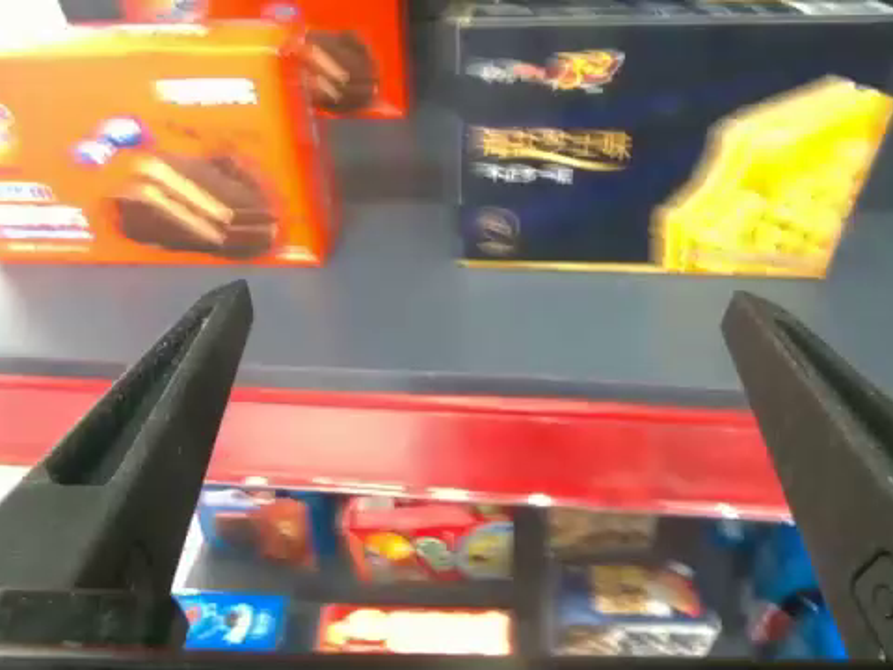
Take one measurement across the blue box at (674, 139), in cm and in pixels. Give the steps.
Real span ≈ 15.8 cm
Endpoints: (464, 139), (884, 139)
Span in pixels = 884 - 464 = 420 px
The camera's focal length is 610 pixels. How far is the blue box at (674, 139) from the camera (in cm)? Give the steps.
Distance = focal length × real span / span in pixels = 610 × 15.8 / 420 = 22.9 cm
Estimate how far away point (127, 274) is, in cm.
29.9
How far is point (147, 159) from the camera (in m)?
0.262
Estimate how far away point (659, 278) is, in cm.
27.3
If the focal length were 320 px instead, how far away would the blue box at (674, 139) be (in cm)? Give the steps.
Distance = focal length × real span / span in pixels = 320 × 15.8 / 420 = 12.0 cm
